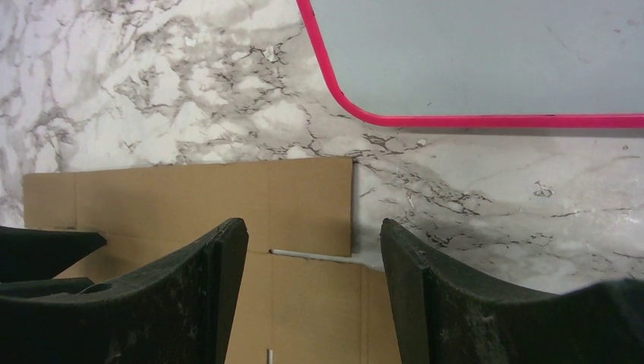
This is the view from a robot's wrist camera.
the camera and the surface at 86,223 more than 200 millimetres apart?
A) Yes
B) No
Answer: A
What's the depth to the surface at 430,281?
A) 80 millimetres
B) 153 millimetres
C) 42 millimetres
D) 22 millimetres
Answer: A
Could you estimate how far the surface at 623,176 is from the camera?
A) 39 millimetres
B) 21 millimetres
C) 71 millimetres
D) 128 millimetres
Answer: D
Depth to the surface at 370,315, please.
A) 392 millimetres
B) 119 millimetres
C) 177 millimetres
D) 263 millimetres
Answer: C
How far off is the surface at 104,345 from whoever took this picture?
A) 112 millimetres
B) 56 millimetres
Answer: B
Report the depth value at the surface at 305,193.
A) 201 millimetres
B) 401 millimetres
C) 565 millimetres
D) 284 millimetres
Answer: A
Work out how far the surface at 421,20 is from the camera's viewpoint.
A) 38 millimetres
B) 22 millimetres
C) 66 millimetres
D) 115 millimetres
Answer: D
How long would a straight line from the surface at 421,20 to the surface at 104,345 be?
A) 32 millimetres
B) 126 millimetres
C) 16 millimetres
D) 63 millimetres
Answer: B
